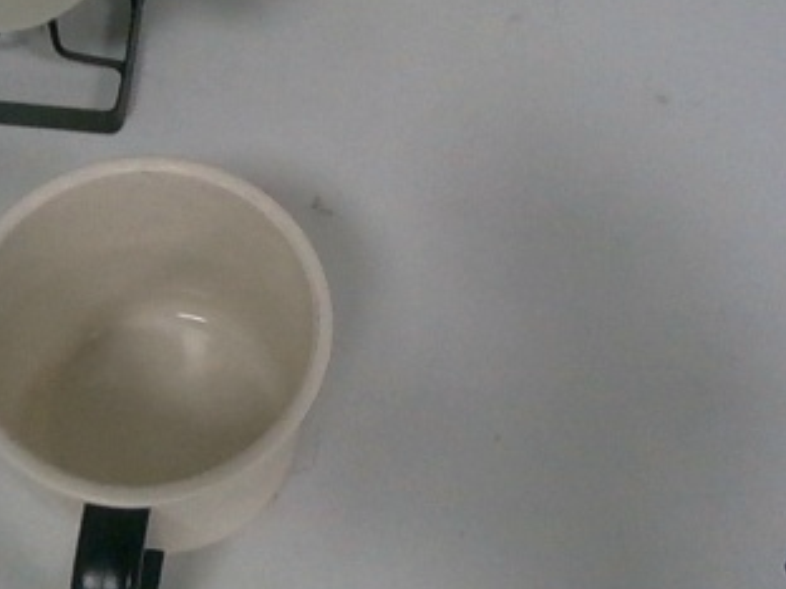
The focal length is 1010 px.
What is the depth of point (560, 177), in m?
0.374
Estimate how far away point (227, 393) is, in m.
0.331
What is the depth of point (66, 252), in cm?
28.8
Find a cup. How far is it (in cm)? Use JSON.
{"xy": [147, 300], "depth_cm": 34.3}
